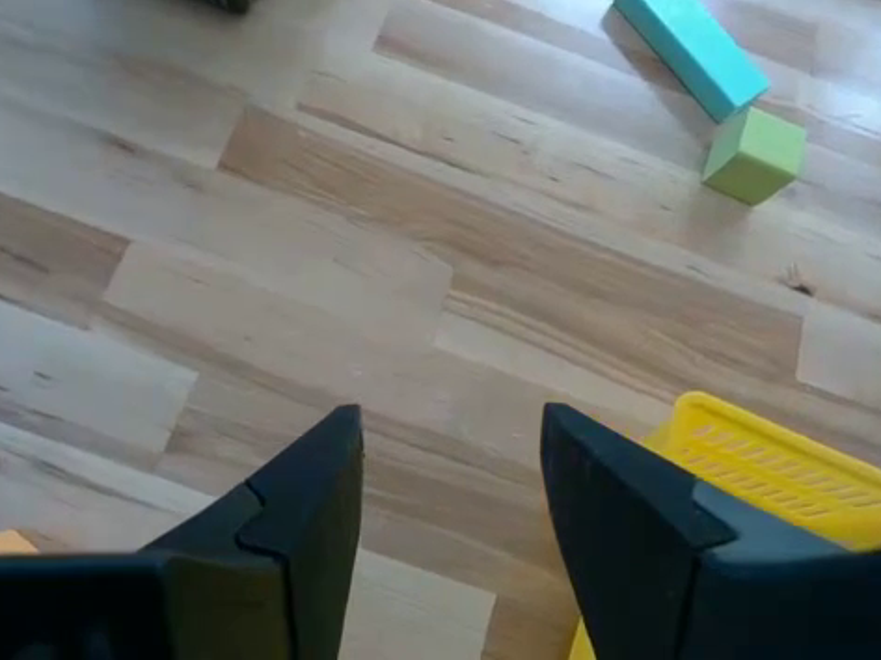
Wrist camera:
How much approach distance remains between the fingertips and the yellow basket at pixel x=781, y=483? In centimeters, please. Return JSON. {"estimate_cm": 10.9}
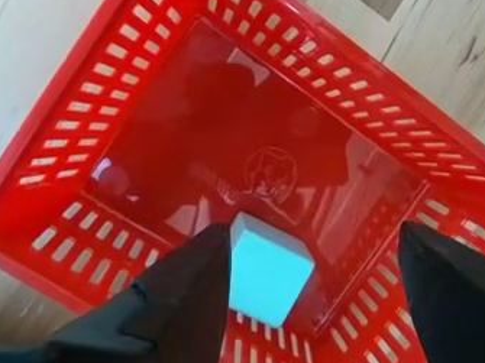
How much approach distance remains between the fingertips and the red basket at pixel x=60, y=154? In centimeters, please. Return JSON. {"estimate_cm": 5.1}
